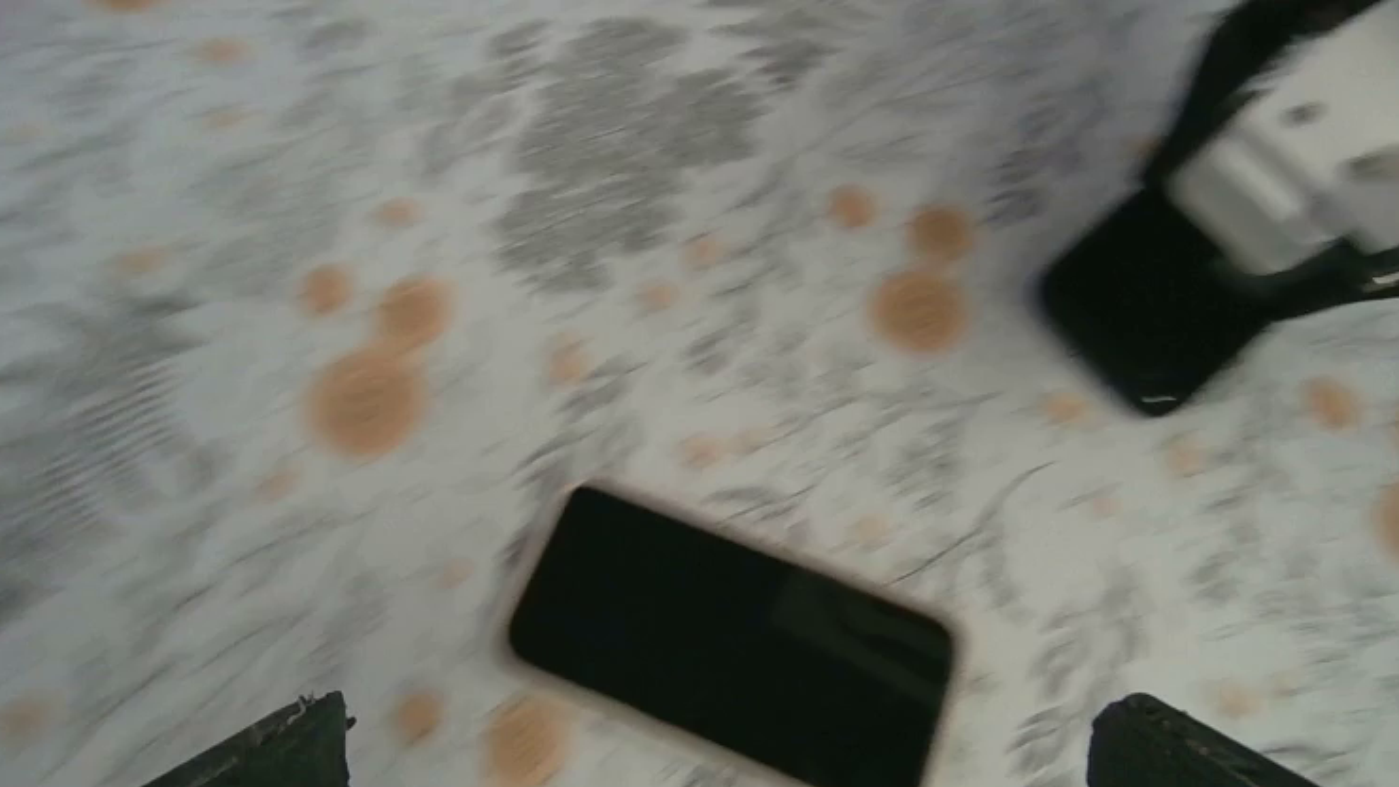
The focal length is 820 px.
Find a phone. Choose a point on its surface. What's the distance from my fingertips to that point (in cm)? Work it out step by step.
Where the fingertips would meet: at (719, 746), depth ≈ 9.5 cm
Phone: at (758, 652), depth ≈ 27.2 cm
Ahead = object depth − fingertip depth = 27.2 − 9.5 = 17.7 cm
Right of the fingertips ≈ 1.6 cm
Down from the fingertips ≈ 3.2 cm
Total distance = √(ahead² + right² + down²) = √(17.7² + 1.6² + 3.2²) = 18.1 cm
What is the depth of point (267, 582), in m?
0.290
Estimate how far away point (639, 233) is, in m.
0.343
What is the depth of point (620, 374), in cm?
32.0
